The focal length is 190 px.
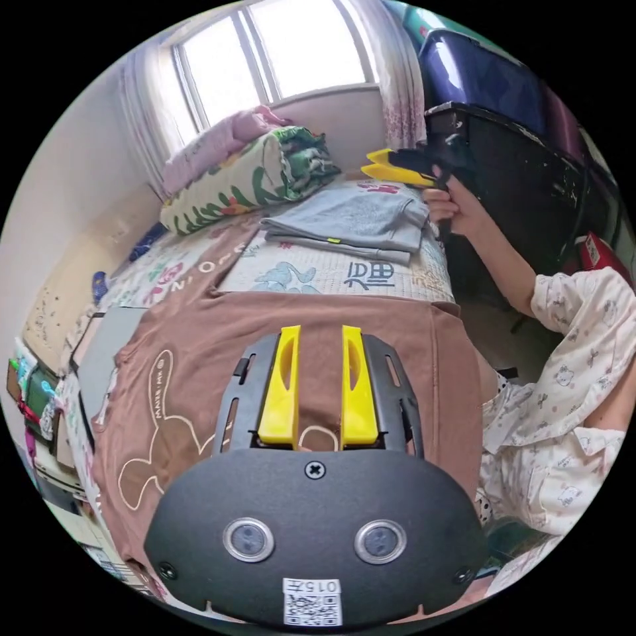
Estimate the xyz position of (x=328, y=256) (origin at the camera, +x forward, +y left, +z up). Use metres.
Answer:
(0.655, -0.028, 0.250)

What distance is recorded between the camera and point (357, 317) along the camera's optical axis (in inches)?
17.48

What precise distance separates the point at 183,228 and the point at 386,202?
5.884 feet

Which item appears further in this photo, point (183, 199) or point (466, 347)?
point (183, 199)

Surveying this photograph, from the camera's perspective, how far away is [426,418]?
0.926ft

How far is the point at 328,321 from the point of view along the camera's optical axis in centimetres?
45.1

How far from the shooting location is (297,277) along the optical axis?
1.998 ft

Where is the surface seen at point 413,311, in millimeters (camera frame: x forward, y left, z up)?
(421, -225, 34)

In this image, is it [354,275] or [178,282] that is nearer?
[354,275]

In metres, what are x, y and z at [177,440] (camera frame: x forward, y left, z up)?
(0.320, 0.352, -0.283)

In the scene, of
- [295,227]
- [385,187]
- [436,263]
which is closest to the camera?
[436,263]

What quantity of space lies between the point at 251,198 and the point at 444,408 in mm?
1471

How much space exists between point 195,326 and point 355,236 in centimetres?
64.3

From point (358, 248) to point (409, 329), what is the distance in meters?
0.372

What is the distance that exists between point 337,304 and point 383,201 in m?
0.626

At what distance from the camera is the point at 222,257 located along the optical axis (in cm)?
84.3

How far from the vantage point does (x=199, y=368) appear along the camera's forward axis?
42.7 cm

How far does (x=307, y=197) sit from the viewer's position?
1.166m

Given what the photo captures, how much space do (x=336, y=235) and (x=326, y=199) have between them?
40.5 centimetres

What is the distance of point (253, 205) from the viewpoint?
1121mm

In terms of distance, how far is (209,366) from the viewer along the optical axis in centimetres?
42.5

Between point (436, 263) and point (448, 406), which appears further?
point (436, 263)

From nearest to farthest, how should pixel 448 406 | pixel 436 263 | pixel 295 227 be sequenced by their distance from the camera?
pixel 448 406, pixel 436 263, pixel 295 227
